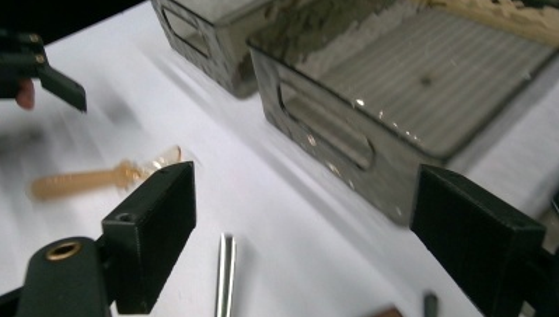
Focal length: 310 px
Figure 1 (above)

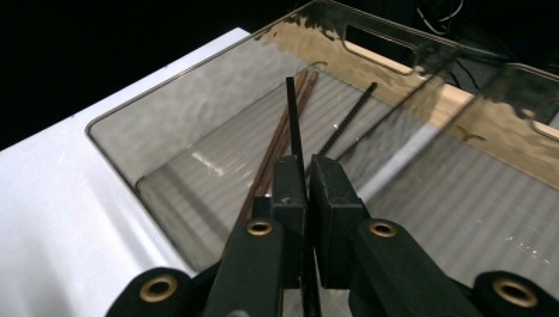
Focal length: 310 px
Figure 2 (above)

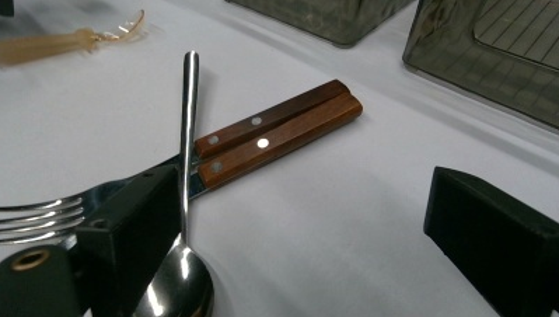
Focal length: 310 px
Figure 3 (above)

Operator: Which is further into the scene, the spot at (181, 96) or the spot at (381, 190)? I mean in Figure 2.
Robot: spot at (181, 96)
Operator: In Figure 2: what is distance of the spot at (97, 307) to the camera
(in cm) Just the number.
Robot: 21.1
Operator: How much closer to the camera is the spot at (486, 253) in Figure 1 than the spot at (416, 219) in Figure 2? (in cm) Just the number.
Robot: 16.5
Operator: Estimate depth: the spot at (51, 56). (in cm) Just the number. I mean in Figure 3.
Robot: 25.1
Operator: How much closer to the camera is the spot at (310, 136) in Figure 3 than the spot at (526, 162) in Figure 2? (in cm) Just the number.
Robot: 8.7
